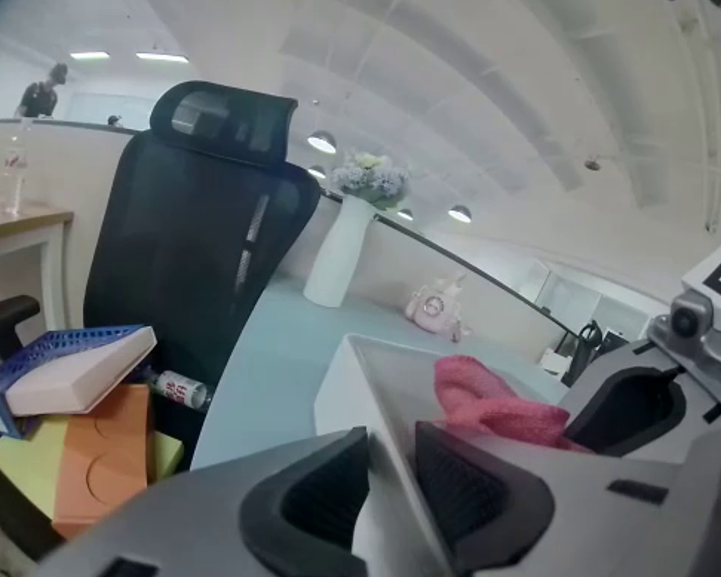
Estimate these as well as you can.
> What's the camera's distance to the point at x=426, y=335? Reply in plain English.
The point at x=426, y=335 is at a depth of 57 cm.
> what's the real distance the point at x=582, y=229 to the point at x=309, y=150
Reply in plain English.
From the point at x=582, y=229 to the point at x=309, y=150 it is 572 cm.
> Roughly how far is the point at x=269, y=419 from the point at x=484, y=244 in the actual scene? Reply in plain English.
The point at x=269, y=419 and the point at x=484, y=244 are 533 cm apart.
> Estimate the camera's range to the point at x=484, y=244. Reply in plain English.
In camera coordinates, the point at x=484, y=244 has a depth of 454 cm.
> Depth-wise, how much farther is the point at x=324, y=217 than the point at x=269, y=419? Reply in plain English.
Compared with the point at x=269, y=419, the point at x=324, y=217 is farther from the lens by 42 cm.
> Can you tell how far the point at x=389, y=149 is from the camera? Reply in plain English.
From the viewpoint of this photo, the point at x=389, y=149 is 434 cm away.
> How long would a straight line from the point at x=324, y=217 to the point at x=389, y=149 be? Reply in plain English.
Measured in 3D, the distance from the point at x=324, y=217 to the point at x=389, y=149 is 470 cm.
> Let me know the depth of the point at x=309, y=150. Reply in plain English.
Relative to the camera, the point at x=309, y=150 sits at a depth of 487 cm.
